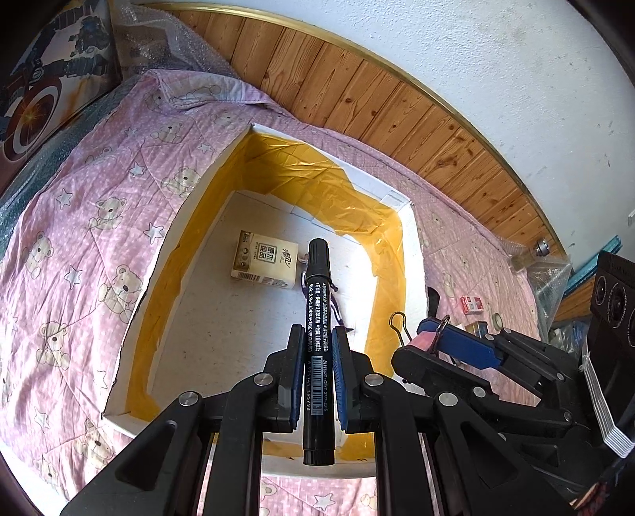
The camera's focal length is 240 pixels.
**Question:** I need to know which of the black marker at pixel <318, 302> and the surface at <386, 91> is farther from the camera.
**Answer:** The surface at <386, 91>.

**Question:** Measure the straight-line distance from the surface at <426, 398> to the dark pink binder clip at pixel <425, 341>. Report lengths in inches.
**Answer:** 2.6 in.

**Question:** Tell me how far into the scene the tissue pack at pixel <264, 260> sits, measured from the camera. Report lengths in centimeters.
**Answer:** 27.5 cm.

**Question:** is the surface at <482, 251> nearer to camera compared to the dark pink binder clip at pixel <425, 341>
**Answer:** No.

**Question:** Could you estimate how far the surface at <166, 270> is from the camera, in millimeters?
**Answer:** 170 mm.

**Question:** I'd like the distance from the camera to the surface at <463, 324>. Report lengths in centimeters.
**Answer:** 38.1 cm.

